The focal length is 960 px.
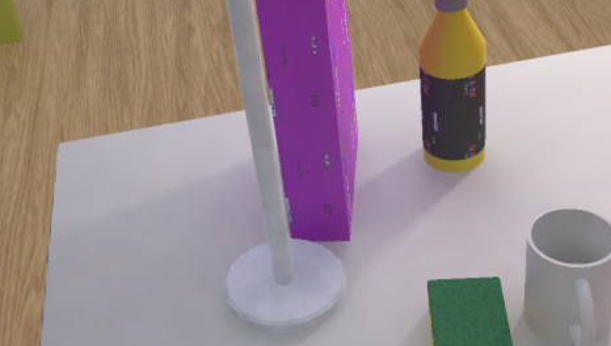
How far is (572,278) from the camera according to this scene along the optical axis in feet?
2.364

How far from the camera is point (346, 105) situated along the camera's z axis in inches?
34.99

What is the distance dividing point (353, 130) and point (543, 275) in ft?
0.921

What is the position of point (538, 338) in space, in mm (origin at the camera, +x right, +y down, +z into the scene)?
(184, 131, 776)

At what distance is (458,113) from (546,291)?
0.221 metres

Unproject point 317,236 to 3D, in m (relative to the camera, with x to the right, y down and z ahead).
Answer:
(0.011, 0.058, 0.885)

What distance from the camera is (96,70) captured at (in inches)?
106.81

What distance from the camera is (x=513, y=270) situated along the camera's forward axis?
83.7 centimetres

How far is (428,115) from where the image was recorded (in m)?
0.922

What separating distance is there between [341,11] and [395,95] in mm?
220

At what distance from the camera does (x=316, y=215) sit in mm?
869

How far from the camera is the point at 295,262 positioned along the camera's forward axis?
851mm

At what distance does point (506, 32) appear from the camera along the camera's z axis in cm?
264.0
